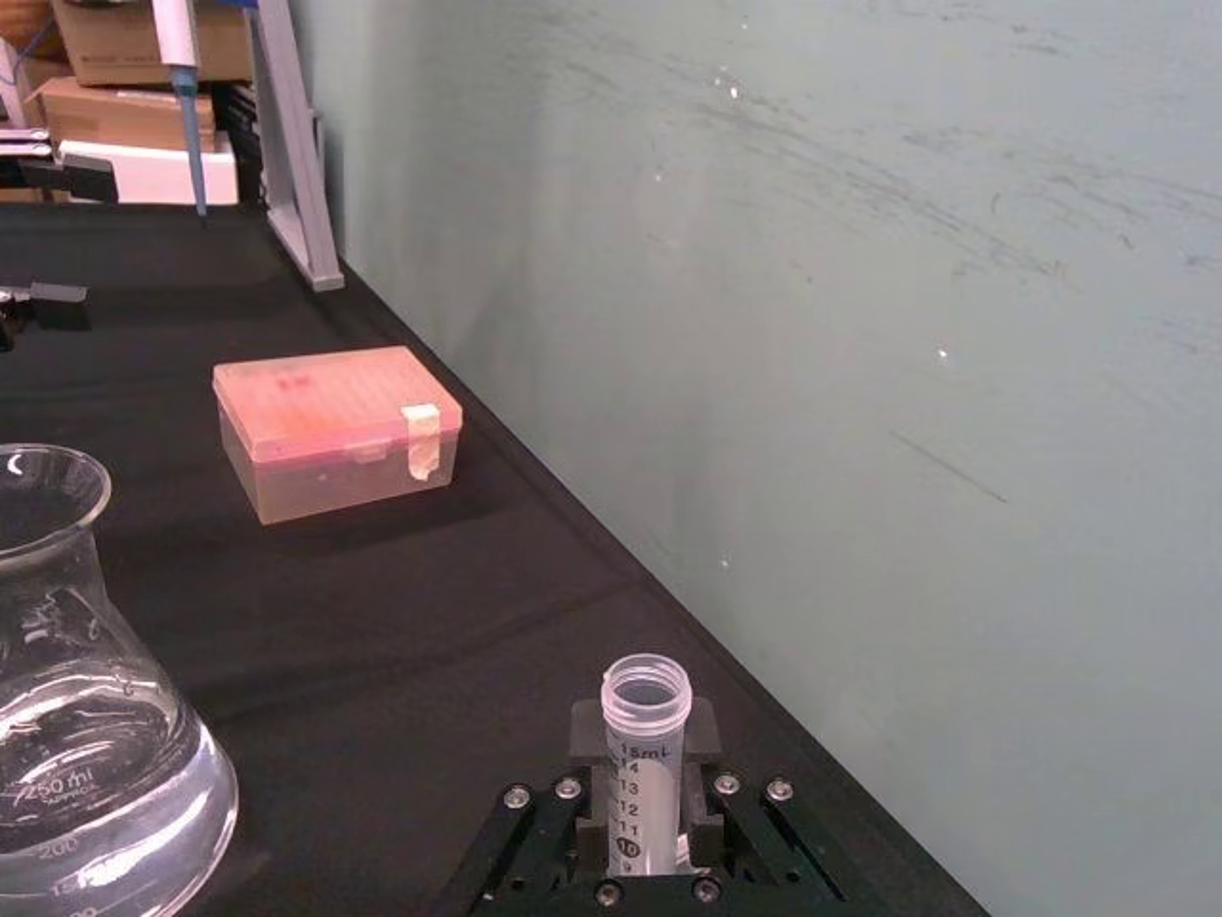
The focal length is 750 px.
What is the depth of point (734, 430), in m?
0.840
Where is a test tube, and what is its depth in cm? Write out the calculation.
Pixel: (646, 688)
Endpoints: (611, 764), (680, 764)
Span in the image = 680 - 611 = 69 px
Physical span: about 1.3 cm
Depth = focal length * physical span / span in the image = 750 * 1.3 / 69 = 14.1 cm
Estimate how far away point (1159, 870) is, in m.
0.589
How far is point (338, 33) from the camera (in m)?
1.399
